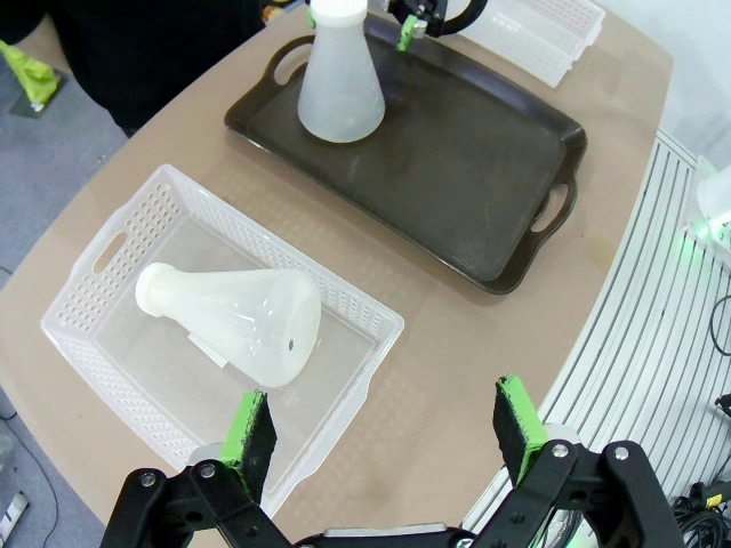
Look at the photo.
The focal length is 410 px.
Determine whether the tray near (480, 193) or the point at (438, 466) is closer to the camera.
point at (438, 466)
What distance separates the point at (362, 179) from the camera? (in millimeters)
458
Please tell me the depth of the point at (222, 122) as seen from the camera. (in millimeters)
485
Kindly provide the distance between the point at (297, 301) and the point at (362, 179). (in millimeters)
188
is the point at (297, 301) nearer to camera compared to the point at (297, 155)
Yes
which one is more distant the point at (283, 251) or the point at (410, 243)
point at (410, 243)
